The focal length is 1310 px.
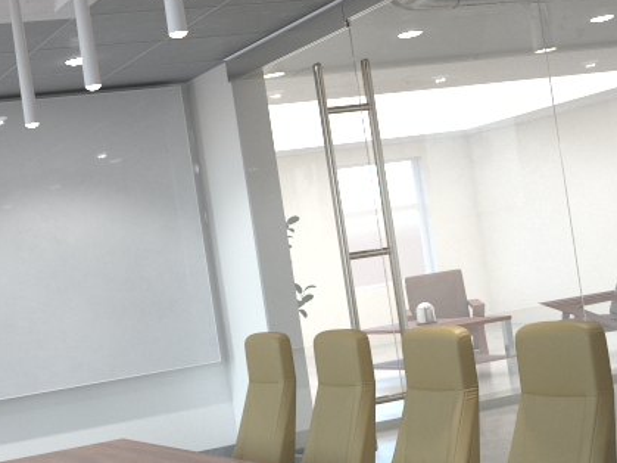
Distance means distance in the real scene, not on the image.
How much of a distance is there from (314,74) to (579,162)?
2571mm

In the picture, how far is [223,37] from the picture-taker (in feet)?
32.5

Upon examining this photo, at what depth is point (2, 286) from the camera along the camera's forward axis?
35.1ft

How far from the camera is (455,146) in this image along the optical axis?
8.24 m

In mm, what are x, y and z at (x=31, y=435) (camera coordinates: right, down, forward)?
(-2353, 1739, 10903)

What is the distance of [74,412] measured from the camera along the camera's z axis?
1109 cm

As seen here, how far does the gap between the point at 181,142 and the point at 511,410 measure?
4610 millimetres

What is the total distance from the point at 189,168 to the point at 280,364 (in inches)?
200

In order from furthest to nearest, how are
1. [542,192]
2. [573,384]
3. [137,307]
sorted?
1. [137,307]
2. [542,192]
3. [573,384]

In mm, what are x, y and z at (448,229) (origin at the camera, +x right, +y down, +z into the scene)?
(871, -10, 8416)

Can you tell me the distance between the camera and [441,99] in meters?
8.32

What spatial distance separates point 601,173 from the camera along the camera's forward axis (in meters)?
7.12

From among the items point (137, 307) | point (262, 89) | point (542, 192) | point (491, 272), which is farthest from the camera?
point (137, 307)

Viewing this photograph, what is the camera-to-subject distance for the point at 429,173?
28.0 ft

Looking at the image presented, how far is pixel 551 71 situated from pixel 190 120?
16.6ft

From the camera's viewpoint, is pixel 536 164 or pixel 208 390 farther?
pixel 208 390

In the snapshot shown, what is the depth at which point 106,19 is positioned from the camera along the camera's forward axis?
8545 mm

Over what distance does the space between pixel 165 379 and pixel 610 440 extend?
7.33 meters

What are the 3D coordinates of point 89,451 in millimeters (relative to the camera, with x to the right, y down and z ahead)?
(-1184, 1193, 6960)

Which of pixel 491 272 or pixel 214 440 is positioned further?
pixel 214 440

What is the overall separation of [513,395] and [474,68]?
6.46 ft

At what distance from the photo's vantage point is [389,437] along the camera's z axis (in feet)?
30.7

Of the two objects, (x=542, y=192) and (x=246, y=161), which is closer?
(x=542, y=192)
